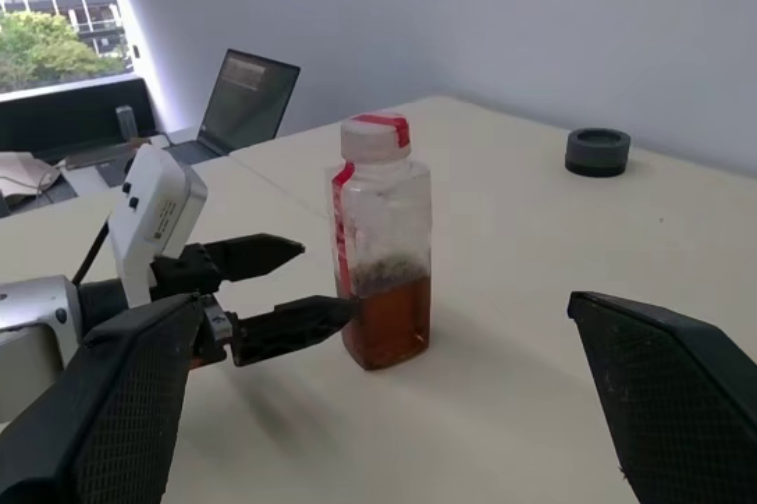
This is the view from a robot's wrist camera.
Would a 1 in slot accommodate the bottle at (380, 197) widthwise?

Nope.

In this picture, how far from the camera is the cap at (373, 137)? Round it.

29 cm.

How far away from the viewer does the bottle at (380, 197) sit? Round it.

31 cm.

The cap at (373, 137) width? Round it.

4 cm.

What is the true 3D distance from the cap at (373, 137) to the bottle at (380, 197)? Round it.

3 cm.

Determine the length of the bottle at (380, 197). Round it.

16 cm.

